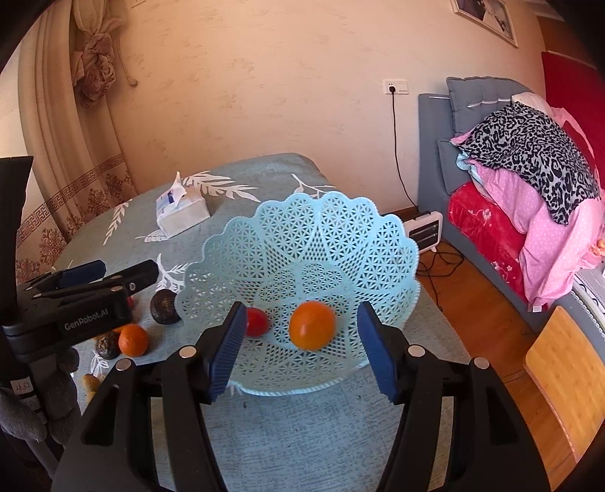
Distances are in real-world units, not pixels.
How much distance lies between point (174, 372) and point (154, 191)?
607mm

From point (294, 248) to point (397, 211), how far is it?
4.751 feet

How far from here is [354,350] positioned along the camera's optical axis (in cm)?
15.5

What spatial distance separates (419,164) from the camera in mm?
1321

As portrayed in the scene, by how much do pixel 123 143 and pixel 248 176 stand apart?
97.1 cm

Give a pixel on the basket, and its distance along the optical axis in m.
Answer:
(378, 242), 0.219 m

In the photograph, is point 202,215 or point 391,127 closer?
point 202,215

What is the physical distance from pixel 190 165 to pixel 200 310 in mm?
1086

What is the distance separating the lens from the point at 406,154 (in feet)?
4.206

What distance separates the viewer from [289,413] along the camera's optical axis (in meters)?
0.146

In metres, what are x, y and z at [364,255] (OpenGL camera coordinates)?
(0.066, -0.007, -0.231)

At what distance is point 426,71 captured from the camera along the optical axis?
967mm

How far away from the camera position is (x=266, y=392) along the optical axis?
0.376 feet

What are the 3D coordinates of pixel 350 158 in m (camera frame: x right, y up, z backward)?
(0.290, 0.512, -1.234)

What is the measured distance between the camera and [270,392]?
115 millimetres

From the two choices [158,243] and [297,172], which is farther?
[297,172]

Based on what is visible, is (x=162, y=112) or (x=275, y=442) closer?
(x=275, y=442)

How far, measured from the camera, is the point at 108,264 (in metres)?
0.344
